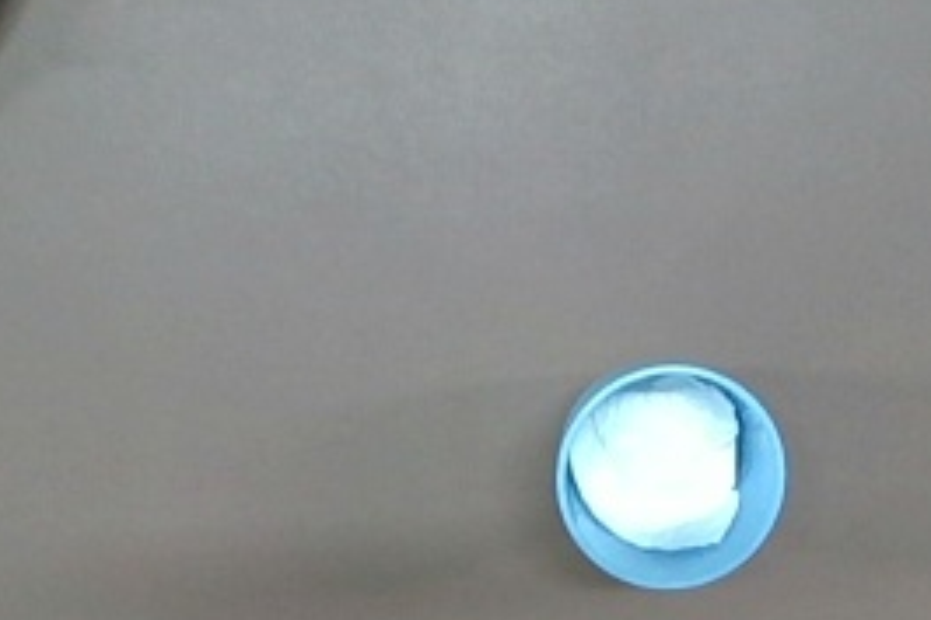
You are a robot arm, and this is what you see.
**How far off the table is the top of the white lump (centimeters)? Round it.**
It reaches 3 centimeters.

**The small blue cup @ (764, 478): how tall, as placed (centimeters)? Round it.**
Its top is 7 centimeters up.

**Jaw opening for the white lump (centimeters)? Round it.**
About 7 centimeters.

